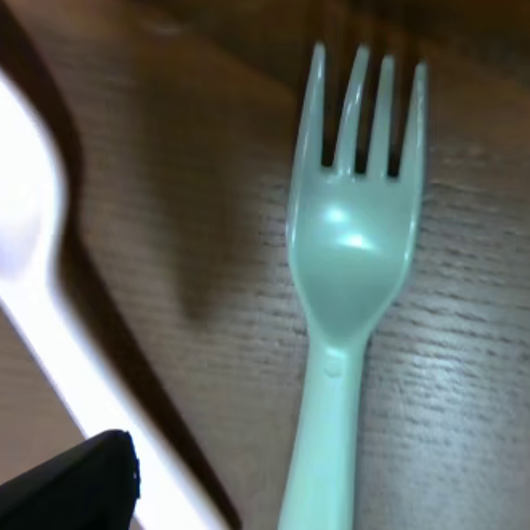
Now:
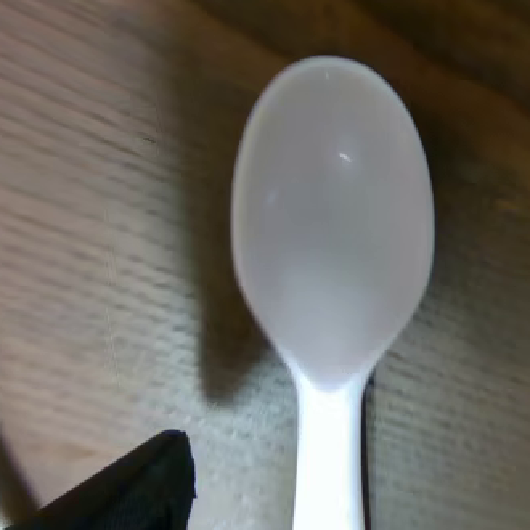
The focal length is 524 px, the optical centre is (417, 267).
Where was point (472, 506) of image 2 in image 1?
[263, 395]
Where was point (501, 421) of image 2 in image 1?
[239, 303]
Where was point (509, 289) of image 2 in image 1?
[168, 164]
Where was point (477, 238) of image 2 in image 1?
[110, 118]
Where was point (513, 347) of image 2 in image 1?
[205, 224]
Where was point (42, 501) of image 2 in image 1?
out of view
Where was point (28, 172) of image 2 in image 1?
out of view
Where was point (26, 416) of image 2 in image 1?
out of view
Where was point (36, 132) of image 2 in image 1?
out of view
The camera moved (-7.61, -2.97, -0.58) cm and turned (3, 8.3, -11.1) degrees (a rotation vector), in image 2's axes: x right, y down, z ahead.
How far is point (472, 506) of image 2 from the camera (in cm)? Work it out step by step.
In image 1: (263, 395)
Lens distortion: small
Corrected for the turn = (263, 395) rotated by (-3, -8.3, 11.1) degrees = (147, 391)
Shift in x = 147 - 472 = -325 px
Pixels from centre = 147 - 417 = -270 px
Depth = (focal length × move right - pixels from centre × move ahead) / shift = (524 × (-7.61) - (-270) × (-0.58)) / (-325) = (-3987.64 - 156.6) / (-325) = -4144.24 / (-325) = 12.8 cm
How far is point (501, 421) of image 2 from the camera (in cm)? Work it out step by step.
In image 1: (239, 303)
Lens distortion: small
Corrected for the turn = (239, 303) rotated by (-3, -8.3, 11.1) degrees = (142, 289)
Shift in x = 142 - 501 = -359 px
Pixels from centre = 142 - 417 = -275 px
Depth = (focal length × move right - pixels from centre × move ahead) / shift = (524 × (-7.61) - (-275) × (-0.58)) / (-359) = (-3987.64 - 159.5) / (-359) = -4147.14 / (-359) = 11.6 cm
